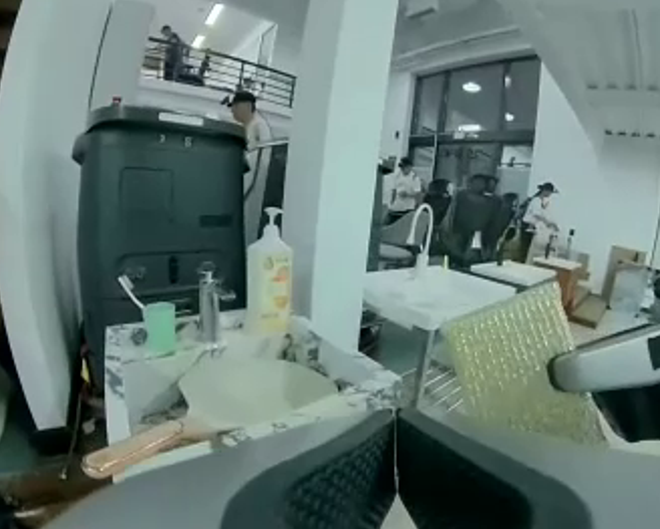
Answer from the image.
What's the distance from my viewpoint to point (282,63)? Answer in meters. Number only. 5.694
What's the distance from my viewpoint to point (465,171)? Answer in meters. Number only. 5.966
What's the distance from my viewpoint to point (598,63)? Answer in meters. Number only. 2.044
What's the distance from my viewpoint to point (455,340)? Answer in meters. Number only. 0.205
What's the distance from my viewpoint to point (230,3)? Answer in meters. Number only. 4.179
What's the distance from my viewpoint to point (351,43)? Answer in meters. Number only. 0.799
